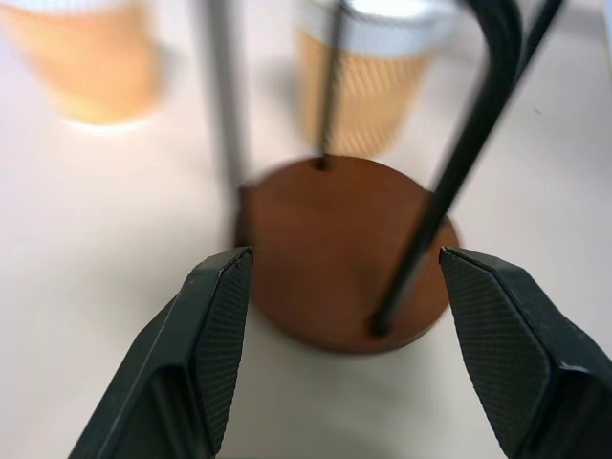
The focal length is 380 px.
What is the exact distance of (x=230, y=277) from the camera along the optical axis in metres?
0.083

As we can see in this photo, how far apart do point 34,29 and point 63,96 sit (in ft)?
0.138

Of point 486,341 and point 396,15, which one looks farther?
point 396,15

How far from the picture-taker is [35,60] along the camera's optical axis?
0.191 meters

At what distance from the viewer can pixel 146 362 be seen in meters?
0.061

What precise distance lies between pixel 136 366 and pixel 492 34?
3.39 inches

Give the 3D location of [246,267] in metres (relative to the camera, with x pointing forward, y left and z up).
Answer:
(0.099, 0.016, -0.010)

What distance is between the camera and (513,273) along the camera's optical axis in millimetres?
78

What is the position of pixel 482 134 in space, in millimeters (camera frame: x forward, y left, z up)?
(79, -37, 20)

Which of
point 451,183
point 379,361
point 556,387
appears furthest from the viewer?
point 379,361

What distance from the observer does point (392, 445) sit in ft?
0.346

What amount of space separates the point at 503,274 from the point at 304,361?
0.260 feet

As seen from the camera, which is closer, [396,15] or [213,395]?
[213,395]

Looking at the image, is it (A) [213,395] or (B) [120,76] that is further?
(B) [120,76]

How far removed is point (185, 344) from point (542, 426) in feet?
0.205

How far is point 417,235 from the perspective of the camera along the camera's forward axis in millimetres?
104

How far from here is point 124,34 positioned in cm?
18.4

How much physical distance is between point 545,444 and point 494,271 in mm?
32

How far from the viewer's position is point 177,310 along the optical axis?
0.229 feet

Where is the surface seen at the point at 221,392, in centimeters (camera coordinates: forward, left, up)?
(7.2, 1.6, -3.1)

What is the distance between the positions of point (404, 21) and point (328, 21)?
0.031 meters

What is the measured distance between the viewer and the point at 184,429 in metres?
0.063

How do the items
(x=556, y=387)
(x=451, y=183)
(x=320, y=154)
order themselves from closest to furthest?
(x=556, y=387) → (x=451, y=183) → (x=320, y=154)
